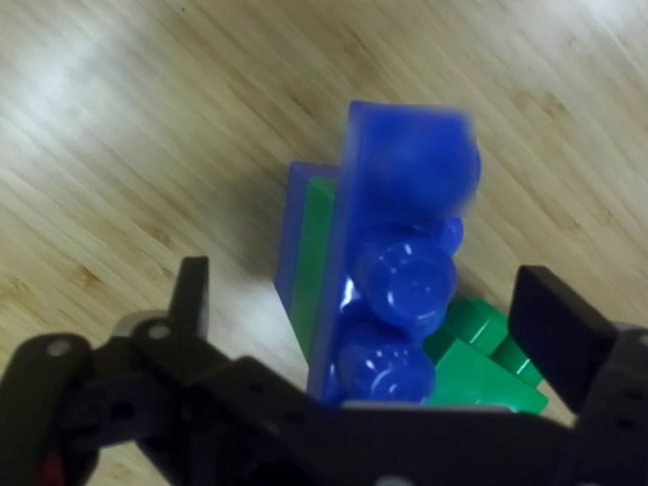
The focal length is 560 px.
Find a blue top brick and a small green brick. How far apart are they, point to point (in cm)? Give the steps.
Blue top brick: pixel (411, 158), depth ≈ 14.3 cm
Small green brick: pixel (319, 200), depth ≈ 19.8 cm
Offset in the image plane ≈ 2.0 cm
Depth offset = 19.8 - 14.3 = 5.5 cm
Total distance = sqrt(offset in the image plane^2 + depth offset^2) = sqrt(2.0^2 + 5.5^2) = 5.9 cm
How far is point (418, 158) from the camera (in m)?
0.14
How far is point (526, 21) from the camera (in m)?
0.25
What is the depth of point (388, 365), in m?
0.15
